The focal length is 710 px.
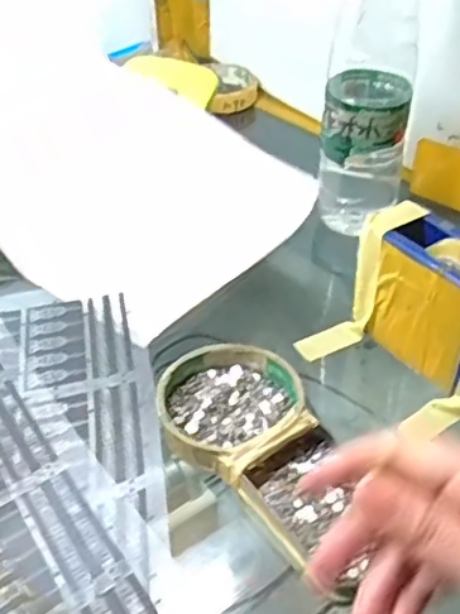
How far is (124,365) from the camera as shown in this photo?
449 mm

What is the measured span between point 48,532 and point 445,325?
245 mm

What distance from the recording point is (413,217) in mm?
444

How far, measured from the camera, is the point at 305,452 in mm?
395

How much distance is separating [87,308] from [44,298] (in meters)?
0.036

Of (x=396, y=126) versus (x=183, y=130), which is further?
(x=183, y=130)

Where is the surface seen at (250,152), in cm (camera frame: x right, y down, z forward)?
(1.8, -13.3, 61.2)

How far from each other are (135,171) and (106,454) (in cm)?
29.5

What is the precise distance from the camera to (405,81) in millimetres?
531

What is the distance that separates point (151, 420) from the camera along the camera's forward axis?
40.1cm

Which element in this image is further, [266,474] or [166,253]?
[166,253]

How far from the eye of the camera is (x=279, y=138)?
30.88 inches

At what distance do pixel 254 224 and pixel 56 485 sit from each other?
0.272 metres

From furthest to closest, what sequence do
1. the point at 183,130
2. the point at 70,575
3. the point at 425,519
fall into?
the point at 183,130 → the point at 70,575 → the point at 425,519

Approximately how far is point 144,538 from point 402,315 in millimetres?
212

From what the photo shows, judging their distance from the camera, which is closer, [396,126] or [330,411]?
[396,126]

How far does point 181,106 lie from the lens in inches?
25.27

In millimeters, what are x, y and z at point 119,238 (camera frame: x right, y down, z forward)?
(-86, -54, 563)

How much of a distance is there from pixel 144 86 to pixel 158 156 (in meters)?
0.088

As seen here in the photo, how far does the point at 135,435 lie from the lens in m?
0.393

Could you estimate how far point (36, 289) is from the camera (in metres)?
0.520

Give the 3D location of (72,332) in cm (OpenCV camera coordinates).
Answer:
(-10.5, 1.7, 48.0)

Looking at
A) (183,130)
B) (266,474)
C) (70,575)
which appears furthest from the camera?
(183,130)
